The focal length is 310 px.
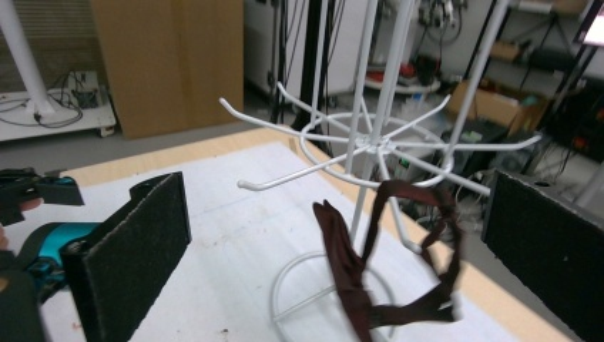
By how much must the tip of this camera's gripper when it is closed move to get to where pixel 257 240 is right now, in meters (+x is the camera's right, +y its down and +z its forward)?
(-0.065, 0.082, 0.281)

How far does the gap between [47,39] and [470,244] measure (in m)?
2.493

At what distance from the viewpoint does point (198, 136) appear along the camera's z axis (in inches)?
74.33

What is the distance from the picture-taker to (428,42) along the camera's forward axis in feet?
10.060

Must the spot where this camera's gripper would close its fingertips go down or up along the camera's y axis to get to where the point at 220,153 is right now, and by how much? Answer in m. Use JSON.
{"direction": "up", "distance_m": 0.039}

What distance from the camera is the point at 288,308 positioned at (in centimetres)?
31.9

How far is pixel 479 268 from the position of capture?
1230mm

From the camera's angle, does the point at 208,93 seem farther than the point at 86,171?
Yes

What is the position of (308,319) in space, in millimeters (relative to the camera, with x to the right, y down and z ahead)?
(7, 150, 311)

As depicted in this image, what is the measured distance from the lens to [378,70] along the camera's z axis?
2650 millimetres

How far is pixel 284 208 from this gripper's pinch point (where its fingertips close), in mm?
340

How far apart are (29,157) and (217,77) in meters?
1.042

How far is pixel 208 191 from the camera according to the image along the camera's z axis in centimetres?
46.5

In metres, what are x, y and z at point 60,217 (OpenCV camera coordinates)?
(-0.311, 0.060, 0.396)

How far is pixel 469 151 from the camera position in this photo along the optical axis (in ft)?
4.453

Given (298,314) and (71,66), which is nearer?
(298,314)

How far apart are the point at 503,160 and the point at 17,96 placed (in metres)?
2.767

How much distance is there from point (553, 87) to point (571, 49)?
29.2 centimetres

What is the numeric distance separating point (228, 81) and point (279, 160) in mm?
1505

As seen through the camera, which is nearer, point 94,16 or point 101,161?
point 94,16

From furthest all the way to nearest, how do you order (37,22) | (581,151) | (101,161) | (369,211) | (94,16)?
(581,151), (37,22), (101,161), (94,16), (369,211)

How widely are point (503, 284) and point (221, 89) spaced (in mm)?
1734

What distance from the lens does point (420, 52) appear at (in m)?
3.143

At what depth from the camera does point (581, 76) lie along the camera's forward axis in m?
2.130

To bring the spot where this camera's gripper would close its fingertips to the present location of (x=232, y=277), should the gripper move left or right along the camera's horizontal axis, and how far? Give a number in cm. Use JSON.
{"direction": "left", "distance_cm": 8.6}

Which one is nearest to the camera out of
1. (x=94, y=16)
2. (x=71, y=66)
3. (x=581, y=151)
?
(x=94, y=16)

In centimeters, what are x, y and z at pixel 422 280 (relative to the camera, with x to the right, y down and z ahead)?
(14.3, 13.0, 36.6)
